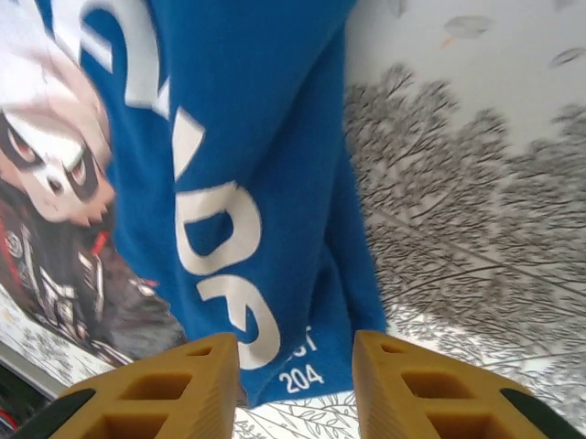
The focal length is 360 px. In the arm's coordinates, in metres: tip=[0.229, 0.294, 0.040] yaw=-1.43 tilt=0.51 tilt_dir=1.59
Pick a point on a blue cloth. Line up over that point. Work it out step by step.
Blue cloth: pixel (253, 69)
Spot straight below the gripper: (312, 328)
Offset right in the image ≈ -0.008 m
Offset up in the image ≈ 0.067 m
Image right, in the arm's axes = (cos(yaw), sin(yaw)) = (cos(-1.43), sin(-1.43)) = (0.140, -0.990)
Image up, in the arm's axes = (-sin(yaw), cos(yaw)) = (0.990, 0.140)
Move = offset right * image right + offset up * image up = -0.008 * (0.140, -0.990) + 0.067 * (0.990, 0.140) = (0.065, 0.017) m
Target = tip + move = (0.229, 0.294) + (0.065, 0.017) = (0.294, 0.311) m
Length of the move = sqrt(0.065^2 + 0.017^2) = 0.067 m
Already lined up (within 0.02 m)? 0.067 >= 0.02, so no
